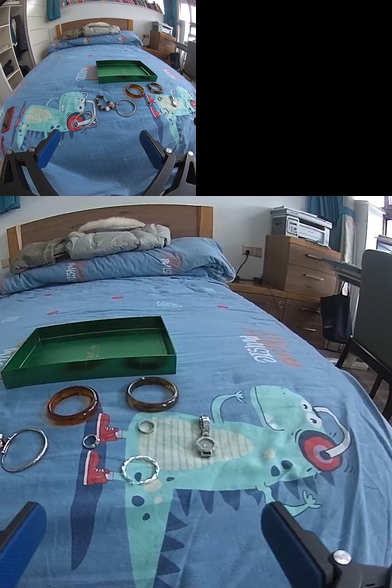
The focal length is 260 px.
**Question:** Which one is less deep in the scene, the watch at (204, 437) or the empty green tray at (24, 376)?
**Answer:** the watch

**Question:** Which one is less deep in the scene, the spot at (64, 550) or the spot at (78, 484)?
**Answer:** the spot at (64, 550)

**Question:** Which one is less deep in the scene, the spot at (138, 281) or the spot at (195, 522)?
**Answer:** the spot at (195, 522)

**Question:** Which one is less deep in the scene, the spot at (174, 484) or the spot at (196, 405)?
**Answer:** the spot at (174, 484)

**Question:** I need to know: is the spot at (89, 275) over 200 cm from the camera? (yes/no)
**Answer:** no

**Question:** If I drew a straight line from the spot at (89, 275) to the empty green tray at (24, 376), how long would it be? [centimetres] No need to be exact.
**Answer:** 115 cm

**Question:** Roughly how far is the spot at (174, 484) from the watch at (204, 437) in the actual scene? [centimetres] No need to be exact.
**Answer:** 8 cm

